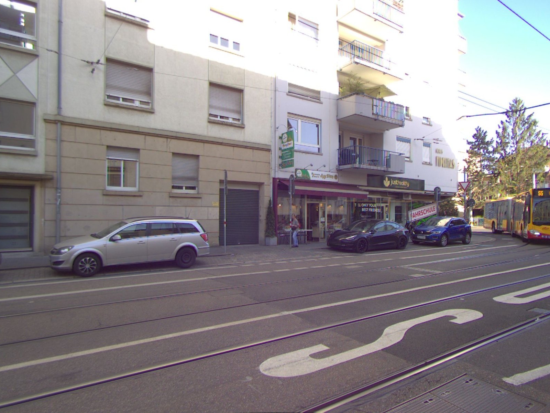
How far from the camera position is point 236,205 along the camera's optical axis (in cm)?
1636

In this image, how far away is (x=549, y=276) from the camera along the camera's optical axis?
810 centimetres

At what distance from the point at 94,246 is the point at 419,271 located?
8.64 m

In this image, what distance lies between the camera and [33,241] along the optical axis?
458 inches

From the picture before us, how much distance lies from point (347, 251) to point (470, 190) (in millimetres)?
53523

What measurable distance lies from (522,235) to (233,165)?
58.5 feet

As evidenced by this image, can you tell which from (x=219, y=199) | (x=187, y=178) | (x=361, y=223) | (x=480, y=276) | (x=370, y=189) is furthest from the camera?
(x=370, y=189)

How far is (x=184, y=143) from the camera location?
14543 mm

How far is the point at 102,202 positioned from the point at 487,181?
64988 millimetres

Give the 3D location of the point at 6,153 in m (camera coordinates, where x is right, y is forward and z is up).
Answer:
(-8.86, 11.29, 1.67)

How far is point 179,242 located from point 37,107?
6.92 metres

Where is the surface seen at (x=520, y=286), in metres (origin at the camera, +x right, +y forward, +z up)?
(5.04, 6.87, -1.58)

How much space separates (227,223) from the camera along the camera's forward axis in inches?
630

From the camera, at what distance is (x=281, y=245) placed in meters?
15.4

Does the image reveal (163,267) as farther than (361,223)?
No

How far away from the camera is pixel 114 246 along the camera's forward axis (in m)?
9.45

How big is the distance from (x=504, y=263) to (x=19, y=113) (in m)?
18.6

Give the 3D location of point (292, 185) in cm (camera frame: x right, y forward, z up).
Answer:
(78, 1538, 90)

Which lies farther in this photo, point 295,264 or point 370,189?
point 370,189

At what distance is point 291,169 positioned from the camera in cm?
1774

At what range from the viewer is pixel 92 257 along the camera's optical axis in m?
9.16

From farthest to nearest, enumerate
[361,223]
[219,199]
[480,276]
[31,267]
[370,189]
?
[370,189], [361,223], [219,199], [31,267], [480,276]

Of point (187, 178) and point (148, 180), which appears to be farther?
point (187, 178)
